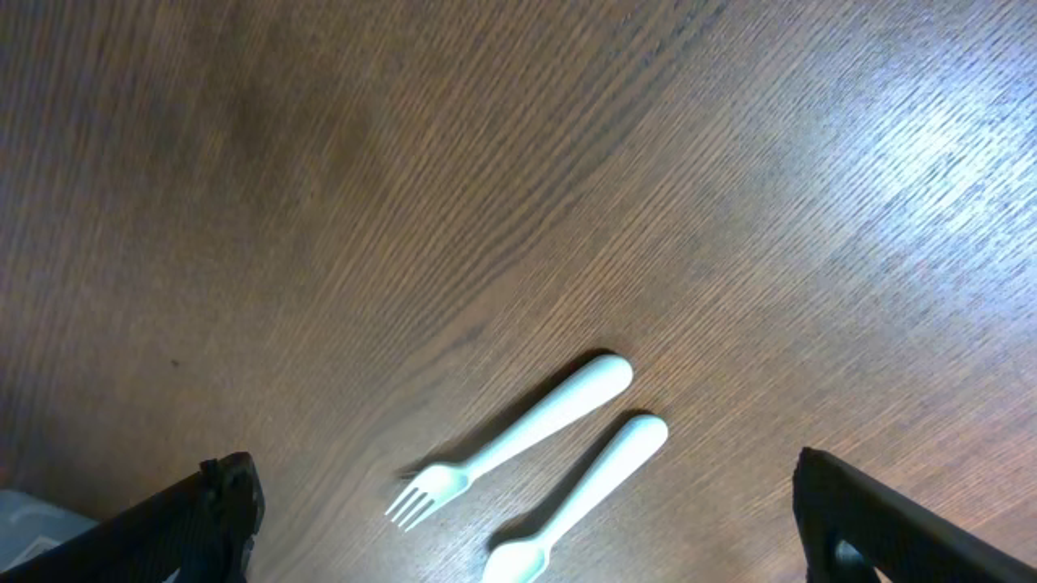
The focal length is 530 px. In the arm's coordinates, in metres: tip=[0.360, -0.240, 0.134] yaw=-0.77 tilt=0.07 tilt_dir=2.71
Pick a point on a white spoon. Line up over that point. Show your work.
White spoon: pixel (642, 431)
Going straight down, the gripper lands at: (536, 227)
Offset right in the image ≈ 0.054 m
Offset up in the image ≈ -0.103 m
Image right, in the arm's axes = (cos(yaw), sin(yaw)) = (cos(-0.77), sin(-0.77)) = (0.718, -0.696)
Image up, in the arm's axes = (-sin(yaw), cos(yaw)) = (0.696, 0.718)
Move = offset right × image right + offset up × image up = 0.054 × (0.718, -0.696) + (-0.103) × (0.696, 0.718) = (-0.033, -0.112) m
Goal = tip + move = (0.360, -0.240) + (-0.033, -0.112) = (0.327, -0.352) m
Distance to move = √((-0.033)² + (-0.112)²) = 0.117 m
Lined up to begin with (within 0.02 m)? 0.117 ≥ 0.02, so no
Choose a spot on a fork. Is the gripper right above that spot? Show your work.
Fork: pixel (600, 381)
Going straight down, the gripper lands at: (536, 227)
Offset right in the image ≈ 0.031 m
Offset up in the image ≈ -0.073 m
Image right, in the arm's axes = (cos(yaw), sin(yaw)) = (cos(-0.77), sin(-0.77)) = (0.718, -0.696)
Image up, in the arm's axes = (-sin(yaw), cos(yaw)) = (0.696, 0.718)
Move = offset right × image right + offset up × image up = 0.031 × (0.718, -0.696) + (-0.073) × (0.696, 0.718) = (-0.029, -0.074) m
Goal = tip + move = (0.360, -0.240) + (-0.029, -0.074) = (0.331, -0.314) m
Distance to move = √((-0.029)² + (-0.074)²) = 0.079 m
Lined up (within 0.02 m)? 0.079 ≥ 0.02, so no
